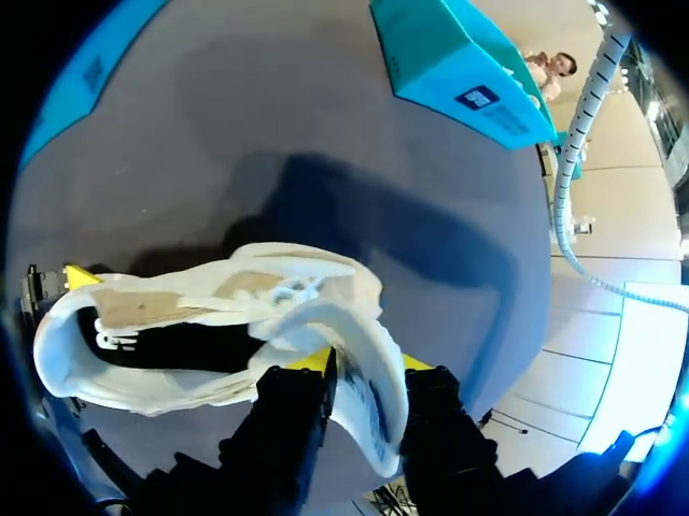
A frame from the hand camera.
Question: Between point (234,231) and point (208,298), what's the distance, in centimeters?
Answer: It comes to 7.9 centimeters.

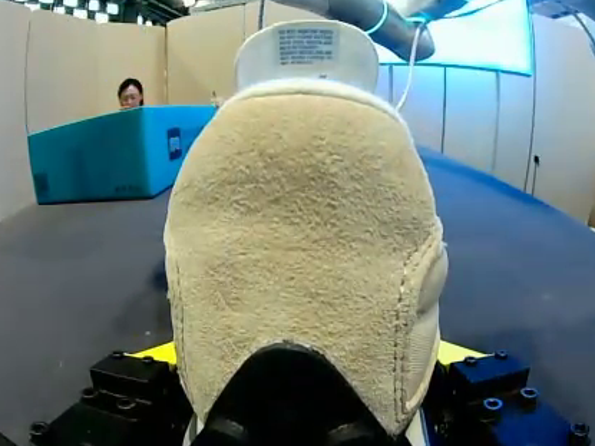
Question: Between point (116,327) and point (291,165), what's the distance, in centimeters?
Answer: It comes to 16.1 centimeters.

